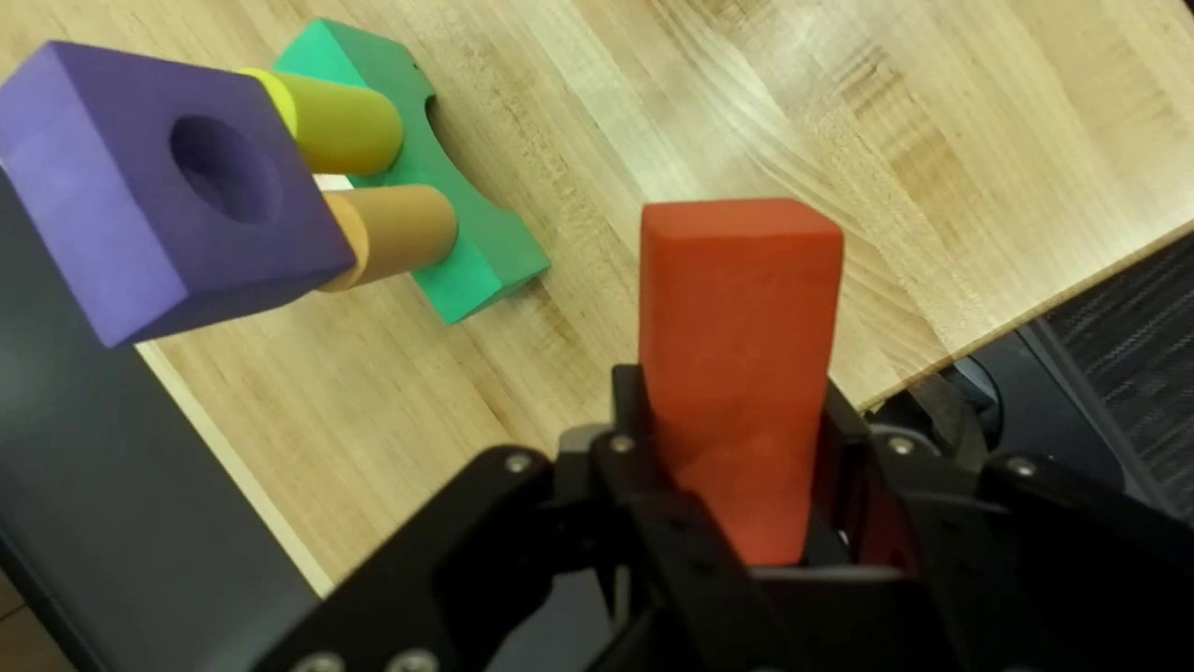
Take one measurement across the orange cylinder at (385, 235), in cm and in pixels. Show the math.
True size: about 3.6 cm
Endpoints: (382, 188), (389, 277)
Size in pixels = sqrt((389 - 382)^2 + (277 - 188)^2) = 89 px
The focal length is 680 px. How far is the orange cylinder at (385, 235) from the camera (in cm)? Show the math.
Depth = focal length * true size / size in pixels = 680 * 3.6 / 89 = 27.5 cm
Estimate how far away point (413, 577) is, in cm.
9.0
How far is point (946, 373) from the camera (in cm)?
86.7
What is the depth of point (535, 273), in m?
0.376
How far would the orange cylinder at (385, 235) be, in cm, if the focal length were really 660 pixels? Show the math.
Depth = focal length * true size / size in pixels = 660 * 3.6 / 89 = 26.7 cm
